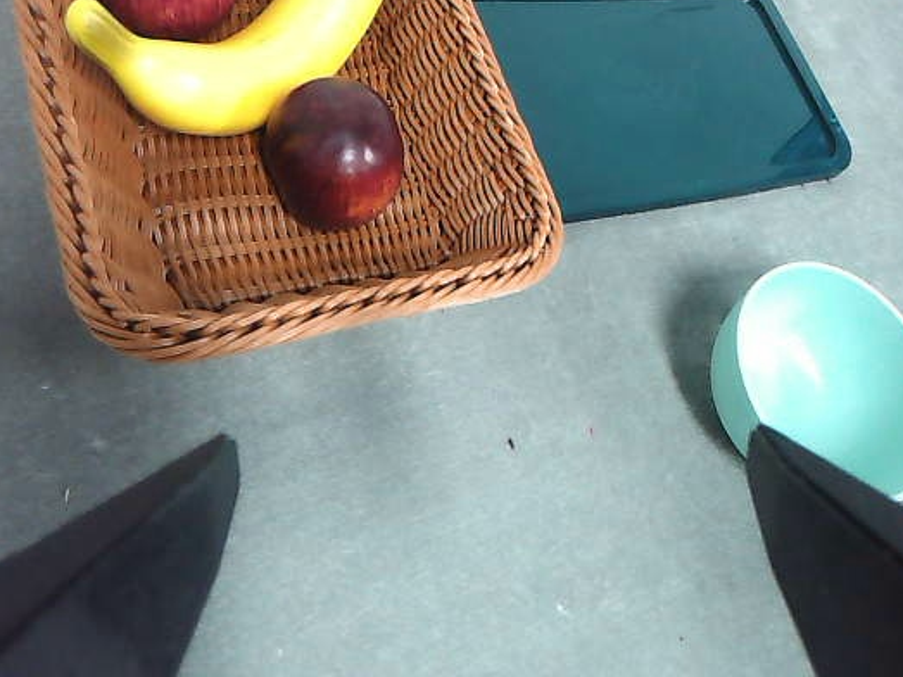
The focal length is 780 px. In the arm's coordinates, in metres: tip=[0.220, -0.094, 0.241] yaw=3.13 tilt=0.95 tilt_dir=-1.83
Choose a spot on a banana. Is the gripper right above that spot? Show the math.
Banana: at (278, 21)
Going straight down, the gripper lands at: (321, 629)
Offset right in the image ≈ -0.055 m
Offset up in the image ≈ 0.238 m
Image right, in the arm's axes = (cos(yaw), sin(yaw)) = (cos(3.13), sin(3.13)) = (-1.000, 0.012)
Image up, in the arm's axes = (-sin(yaw), cos(yaw)) = (-0.012, -1.000)
Move = offset right × image right + offset up × image up = -0.055 × (-1.000, 0.012) + 0.238 × (-0.012, -1.000) = (0.052, -0.239) m
New position = tip + move = (0.220, -0.094) + (0.052, -0.239) = (0.272, -0.333) m
Length of the move = √(0.052² + (-0.239)²) = 0.245 m
Lined up (within 0.02 m)? 0.245 ≥ 0.02, so no
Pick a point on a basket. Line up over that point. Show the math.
Basket: at (501, 218)
Going straight down, the gripper lands at: (321, 629)
Offset right in the image ≈ 0.057 m
Offset up in the image ≈ 0.169 m
Image right, in the arm's axes = (cos(yaw), sin(yaw)) = (cos(3.13), sin(3.13)) = (-1.000, 0.012)
Image up, in the arm's axes = (-sin(yaw), cos(yaw)) = (-0.012, -1.000)
Move = offset right × image right + offset up × image up = 0.057 × (-1.000, 0.012) + 0.169 × (-0.012, -1.000) = (-0.059, -0.168) m
New position = tip + move = (0.220, -0.094) + (-0.059, -0.168) = (0.161, -0.262) m
Length of the move = √((-0.059)² + (-0.168)²) = 0.178 m
Lined up before the move (within 0.02 m)? 0.178 ≥ 0.02, so no
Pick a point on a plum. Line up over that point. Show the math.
Plum: at (332, 154)
Going straight down, the gripper lands at: (321, 629)
Offset right in the image ≈ -0.024 m
Offset up in the image ≈ 0.166 m
Image right, in the arm's axes = (cos(yaw), sin(yaw)) = (cos(3.13), sin(3.13)) = (-1.000, 0.012)
Image up, in the arm's axes = (-sin(yaw), cos(yaw)) = (-0.012, -1.000)
Move = offset right × image right + offset up × image up = -0.024 × (-1.000, 0.012) + 0.166 × (-0.012, -1.000) = (0.022, -0.166) m
New position = tip + move = (0.220, -0.094) + (0.022, -0.166) = (0.242, -0.260) m
Length of the move = √(0.022² + (-0.166)²) = 0.167 m
Lined up before the move (within 0.02 m)? 0.167 ≥ 0.02, so no
